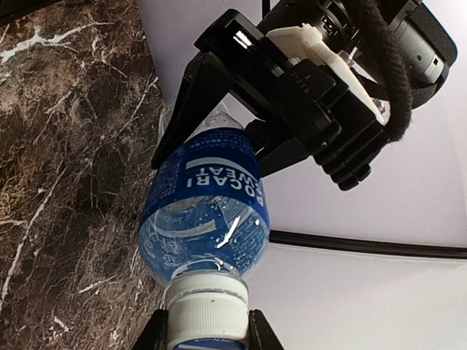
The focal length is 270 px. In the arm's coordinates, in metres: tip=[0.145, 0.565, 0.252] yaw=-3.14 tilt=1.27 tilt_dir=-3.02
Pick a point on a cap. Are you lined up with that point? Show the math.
Cap: at (207, 303)
Where the gripper would land if lowered straight down: left of the picture
Error right in the picture ≈ -0.006 m (measured parallel to the ground, though from here the point appears right of the landing spot)
Error up in the picture ≈ 0.017 m
Picture right, in the arm's axes = (cos(yaw), sin(yaw)) = (cos(-3.14), sin(-3.14)) = (-1.000, -0.002)
Picture up, in the arm's axes = (-sin(yaw), cos(yaw)) = (0.002, -1.000)
Move = error right × picture right + error up × picture up = -0.006 × (-1.000, -0.002) + 0.017 × (0.002, -1.000) = (0.006, -0.017) m
New position = tip + move = (0.145, 0.565) + (0.006, -0.017) = (0.151, 0.548) m
Distance to move = √(0.006² + (-0.017)²) = 0.018 m
Lined up (within 0.02 m)? 0.018 < 0.02, so yes
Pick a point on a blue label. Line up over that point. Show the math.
Blue label: at (204, 349)
Where the gripper would land if lowered straight down: left of the picture
Error right in the picture ≈ -0.014 m (measured parallel to the ground, though from here the point appears right of the landing spot)
Error up in the picture ≈ 0.001 m
Picture right, in the arm's axes = (cos(yaw), sin(yaw)) = (cos(-3.14), sin(-3.14)) = (-1.000, -0.002)
Picture up, in the arm's axes = (-sin(yaw), cos(yaw)) = (0.002, -1.000)
Move = error right × picture right + error up × picture up = -0.014 × (-1.000, -0.002) + 0.001 × (0.002, -1.000) = (0.014, -0.001) m
New position = tip + move = (0.145, 0.565) + (0.014, -0.001) = (0.159, 0.564) m
Distance to move = √(0.014² + (-0.001)²) = 0.014 m
Already lined up (within 0.02 m)? 0.014 < 0.02, so yes
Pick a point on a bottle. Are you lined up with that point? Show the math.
Bottle: at (204, 228)
Where the gripper would land if lowered straight down: left of the picture
Error right in the picture ≈ 0.017 m
Error up in the picture ≈ 0.032 m
Picture right, in the arm's axes = (cos(yaw), sin(yaw)) = (cos(-3.14), sin(-3.14)) = (-1.000, -0.002)
Picture up, in the arm's axes = (-sin(yaw), cos(yaw)) = (0.002, -1.000)
Move = error right × picture right + error up × picture up = 0.017 × (-1.000, -0.002) + 0.032 × (0.002, -1.000) = (-0.017, -0.032) m
New position = tip + move = (0.145, 0.565) + (-0.017, -0.032) = (0.128, 0.533) m
Distance to move = √((-0.017)² + (-0.032)²) = 0.036 m
Lined up (within 0.02 m)? 0.036 ≥ 0.02, so no
